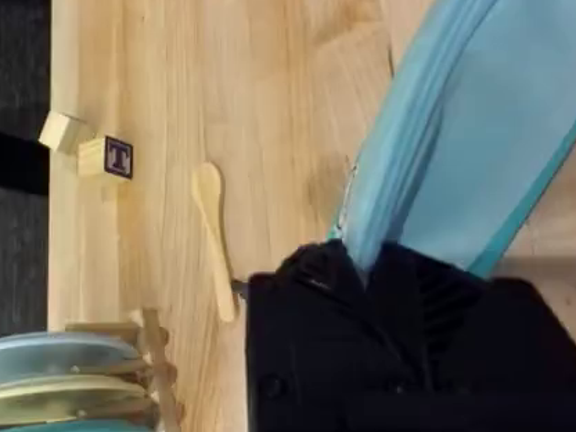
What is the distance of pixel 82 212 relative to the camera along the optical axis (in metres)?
0.41

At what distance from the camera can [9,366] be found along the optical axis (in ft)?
0.86

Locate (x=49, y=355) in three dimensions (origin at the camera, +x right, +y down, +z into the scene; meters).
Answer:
(-0.132, 0.077, 0.268)

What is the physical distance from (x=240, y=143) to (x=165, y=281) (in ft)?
0.37

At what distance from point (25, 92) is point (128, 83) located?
1.89 meters

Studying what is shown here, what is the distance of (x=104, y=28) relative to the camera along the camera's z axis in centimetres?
43.5

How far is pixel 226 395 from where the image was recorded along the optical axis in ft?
1.04

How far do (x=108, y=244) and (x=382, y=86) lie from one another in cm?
23.8

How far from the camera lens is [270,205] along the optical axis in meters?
0.32

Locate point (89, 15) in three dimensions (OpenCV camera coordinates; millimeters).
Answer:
(-183, -185, 450)

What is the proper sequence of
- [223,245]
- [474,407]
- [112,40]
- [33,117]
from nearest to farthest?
[474,407] → [223,245] → [112,40] → [33,117]

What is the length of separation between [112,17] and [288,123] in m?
0.22

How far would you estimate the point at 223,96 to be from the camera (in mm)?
358

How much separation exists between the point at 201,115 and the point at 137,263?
0.12 meters

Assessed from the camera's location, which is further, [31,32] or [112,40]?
[31,32]

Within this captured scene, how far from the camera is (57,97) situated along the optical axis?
17.84 inches

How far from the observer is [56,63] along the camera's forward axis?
46.3 centimetres

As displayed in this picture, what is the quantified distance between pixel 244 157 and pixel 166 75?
0.351ft

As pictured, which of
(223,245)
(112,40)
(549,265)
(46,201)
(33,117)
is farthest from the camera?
(33,117)

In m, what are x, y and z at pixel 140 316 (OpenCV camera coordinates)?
(-0.103, 0.070, 0.343)

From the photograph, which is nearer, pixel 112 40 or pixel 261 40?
pixel 261 40

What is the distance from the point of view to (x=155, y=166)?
37.8cm

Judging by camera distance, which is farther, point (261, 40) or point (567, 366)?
point (261, 40)
